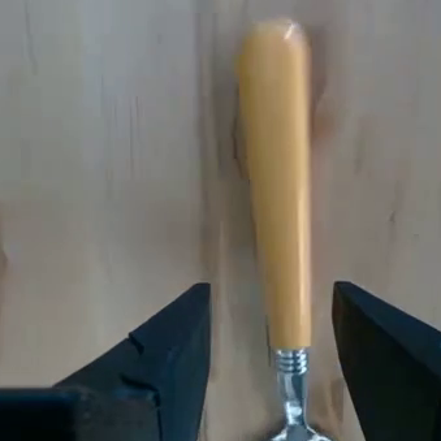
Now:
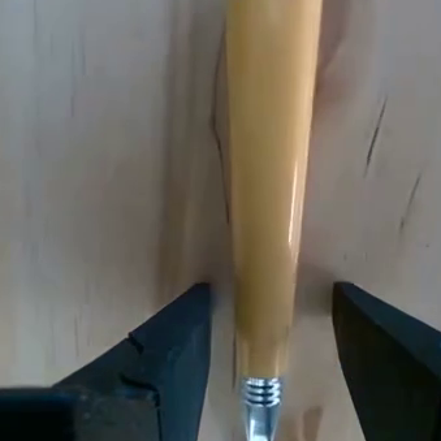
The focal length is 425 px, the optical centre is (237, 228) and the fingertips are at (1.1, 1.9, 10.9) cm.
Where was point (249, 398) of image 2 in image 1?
[281, 369]
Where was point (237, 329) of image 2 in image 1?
[268, 312]
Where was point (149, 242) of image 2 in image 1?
[193, 253]
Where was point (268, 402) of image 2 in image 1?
[298, 371]
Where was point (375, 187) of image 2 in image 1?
[366, 192]
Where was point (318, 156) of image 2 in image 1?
[319, 175]
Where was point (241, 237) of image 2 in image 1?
[263, 251]
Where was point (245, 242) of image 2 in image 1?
[266, 255]
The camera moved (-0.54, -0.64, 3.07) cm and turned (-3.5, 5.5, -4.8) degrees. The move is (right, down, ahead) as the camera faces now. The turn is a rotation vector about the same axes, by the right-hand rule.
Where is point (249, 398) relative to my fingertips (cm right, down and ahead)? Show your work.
Same point in image 1: (281, 369)
Lens distortion: small
Corrected for the turn = (281, 369) rotated by (3.5, -5.5, 4.8) degrees = (229, 342)
Parallax in y = 342 − 398 = -56 px
Pixels from centre = 342 − 228 = 114 px
Depth = (focal length × move down − pixels from centre × move ahead) / parallax = (425 × (-0.64) − 114 × 3.07) / (-56) = (-272 − 349.98) / (-56) = -621.98 / (-56) = 11.1 cm
Right of the camera = (x − centre x) × depth / focal length = (249 − 237) × 11.1 / 425 = 0.3 cm
Down from the camera = (y − centre y) × depth / focal length = (398 − 228) × 11.1 / 425 = 4.4 cm
From the fingertips = (right, down, depth) − fingertips = (0.3, 4.4, 11.1) − (1.1, 1.9, 10.9) = (-0.8, 2.5, 0.2) cm
Between the fingers? no
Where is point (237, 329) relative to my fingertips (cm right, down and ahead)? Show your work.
Same point in image 1: (268, 312)
Lens distortion: small
Corrected for the turn = (268, 312) rotated by (3.5, -5.5, 4.8) degrees = (221, 286)
Parallax in y = 286 − 329 = -43 px
Pixels from centre = 286 − 228 = 58 px
Depth = (focal length × move down − pixels from centre × move ahead) / parallax = (425 × (-0.64) − 58 × 3.07) / (-43) = (-272 − 178.06) / (-43) = -450.06 / (-43) = 10.5 cm
Right of the camera = (x − centre x) × depth / focal length = (237 − 237) × 10.5 / 425 = 0.0 cm
Down from the camera = (y − centre y) × depth / focal length = (329 − 228) × 10.5 / 425 = 2.5 cm
From the fingertips = (right, down, depth) − fingertips = (0.0, 2.5, 10.5) − (1.1, 1.9, 10.9) = (-1.1, 0.6, -0.4) cm
Between the fingers? yes
